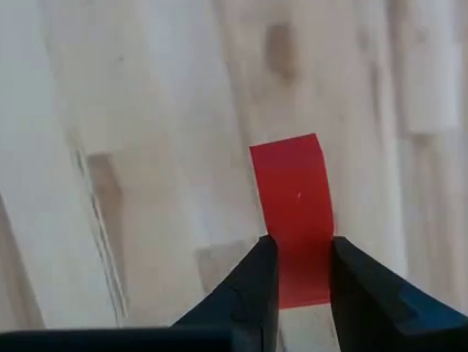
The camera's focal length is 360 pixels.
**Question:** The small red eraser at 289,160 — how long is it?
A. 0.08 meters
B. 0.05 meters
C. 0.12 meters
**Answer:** B.

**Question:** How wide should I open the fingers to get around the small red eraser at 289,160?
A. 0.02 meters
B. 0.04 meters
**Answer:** A.

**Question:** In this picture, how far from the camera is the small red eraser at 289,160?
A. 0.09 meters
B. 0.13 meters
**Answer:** A.

